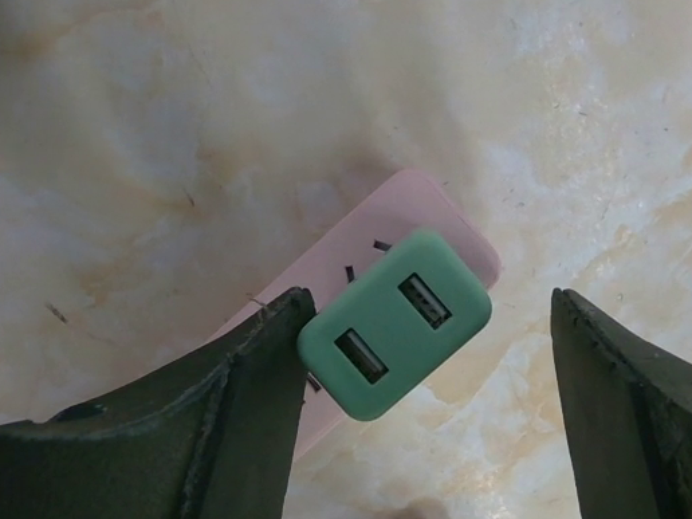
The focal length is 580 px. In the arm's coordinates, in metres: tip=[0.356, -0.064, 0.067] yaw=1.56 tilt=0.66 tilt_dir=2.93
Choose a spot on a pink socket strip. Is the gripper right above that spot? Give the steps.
Pink socket strip: pixel (408, 205)
Where the gripper would land: (431, 304)
Gap right in the image ≈ -0.003 m
Gap up in the image ≈ 0.021 m
Image right, in the arm's axes = (cos(yaw), sin(yaw)) = (cos(1.56), sin(1.56)) = (0.011, 1.000)
Image up, in the arm's axes = (-sin(yaw), cos(yaw)) = (-1.000, 0.011)
Move = gap right × image right + gap up × image up = -0.003 × (0.011, 1.000) + 0.021 × (-1.000, 0.011) = (-0.021, -0.003) m
New position = tip + move = (0.356, -0.064) + (-0.021, -0.003) = (0.335, -0.067) m
Length of the move = √((-0.021)² + (-0.003)²) = 0.021 m
Lined up (within 0.02 m)? 0.021 ≥ 0.02, so no
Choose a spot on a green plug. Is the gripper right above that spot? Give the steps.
Green plug: pixel (412, 310)
Where the gripper would land: (431, 304)
Gap right in the image ≈ -0.007 m
Gap up in the image ≈ 0.005 m
Image right, in the arm's axes = (cos(yaw), sin(yaw)) = (cos(1.56), sin(1.56)) = (0.011, 1.000)
Image up, in the arm's axes = (-sin(yaw), cos(yaw)) = (-1.000, 0.011)
Move = gap right × image right + gap up × image up = -0.007 × (0.011, 1.000) + 0.005 × (-1.000, 0.011) = (-0.005, -0.007) m
New position = tip + move = (0.356, -0.064) + (-0.005, -0.007) = (0.351, -0.071) m
Length of the move = √((-0.005)² + (-0.007)²) = 0.009 m
Lined up (within 0.02 m)? 0.009 < 0.02, so yes
